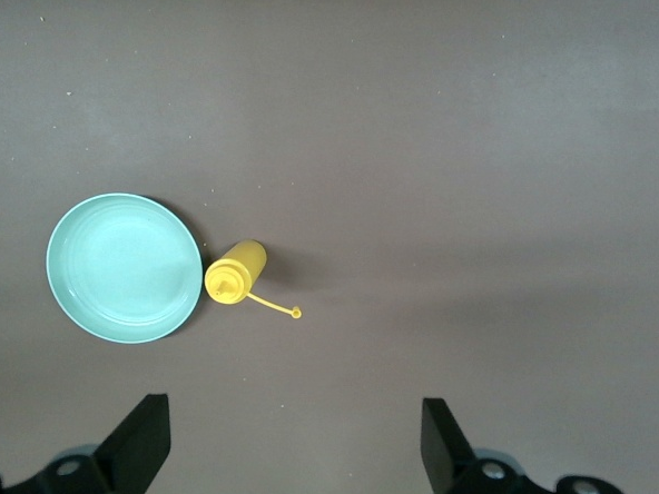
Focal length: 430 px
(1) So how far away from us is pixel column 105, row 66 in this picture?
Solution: 52.7 centimeters
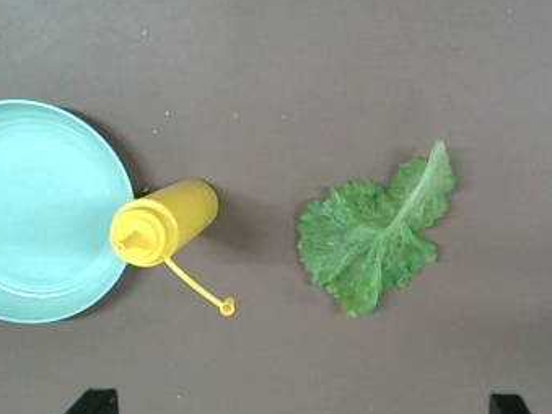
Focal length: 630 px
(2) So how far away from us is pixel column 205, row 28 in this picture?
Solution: 55.6 centimeters
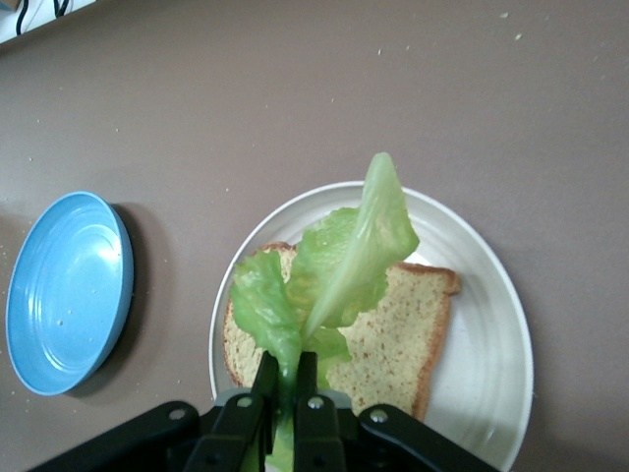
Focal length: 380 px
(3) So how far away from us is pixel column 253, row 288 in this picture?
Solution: 15.6 centimeters
